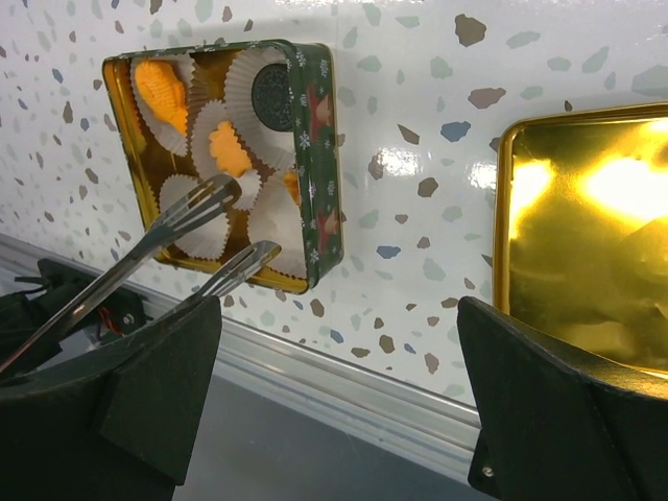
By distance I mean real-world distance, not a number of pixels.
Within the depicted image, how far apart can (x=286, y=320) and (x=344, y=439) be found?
14.4cm

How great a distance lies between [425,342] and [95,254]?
42.6cm

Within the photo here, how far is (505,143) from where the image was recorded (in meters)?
0.243

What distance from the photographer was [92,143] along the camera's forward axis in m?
0.429

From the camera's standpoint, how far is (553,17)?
0.702 ft

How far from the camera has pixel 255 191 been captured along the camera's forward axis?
0.329 meters

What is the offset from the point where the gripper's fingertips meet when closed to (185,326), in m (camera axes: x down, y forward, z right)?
(0.002, -0.034, -0.043)

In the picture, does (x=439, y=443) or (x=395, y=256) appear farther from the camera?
(x=439, y=443)

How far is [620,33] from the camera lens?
8.07 inches

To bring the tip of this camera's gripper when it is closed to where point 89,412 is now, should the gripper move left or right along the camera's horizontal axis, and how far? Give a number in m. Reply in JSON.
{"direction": "left", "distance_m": 0.043}

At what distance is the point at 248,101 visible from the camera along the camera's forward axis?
0.971 feet

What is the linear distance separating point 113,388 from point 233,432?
499 millimetres

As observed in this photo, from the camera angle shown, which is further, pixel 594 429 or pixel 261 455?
pixel 261 455

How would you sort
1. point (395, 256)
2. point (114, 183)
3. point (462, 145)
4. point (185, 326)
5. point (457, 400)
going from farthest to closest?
point (114, 183) > point (457, 400) > point (395, 256) > point (462, 145) > point (185, 326)

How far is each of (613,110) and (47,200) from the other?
600mm

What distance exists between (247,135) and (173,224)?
8.8 centimetres

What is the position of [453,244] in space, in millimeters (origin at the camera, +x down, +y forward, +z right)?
(-9, 292, 79)

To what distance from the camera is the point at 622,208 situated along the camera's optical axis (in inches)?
9.19

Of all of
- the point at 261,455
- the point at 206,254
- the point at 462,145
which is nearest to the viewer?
the point at 462,145

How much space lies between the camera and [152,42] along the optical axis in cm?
34.0

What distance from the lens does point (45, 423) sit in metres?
0.061

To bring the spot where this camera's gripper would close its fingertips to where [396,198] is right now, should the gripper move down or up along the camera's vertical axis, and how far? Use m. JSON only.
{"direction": "up", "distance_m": 0.060}

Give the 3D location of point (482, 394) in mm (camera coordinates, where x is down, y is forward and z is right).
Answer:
(41, 122, 42)

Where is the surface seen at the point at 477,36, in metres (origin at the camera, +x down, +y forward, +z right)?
(-0.127, 0.233, 0.077)

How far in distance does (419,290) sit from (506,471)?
0.218m

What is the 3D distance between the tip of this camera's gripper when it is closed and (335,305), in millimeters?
217

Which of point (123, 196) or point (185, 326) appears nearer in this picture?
point (185, 326)
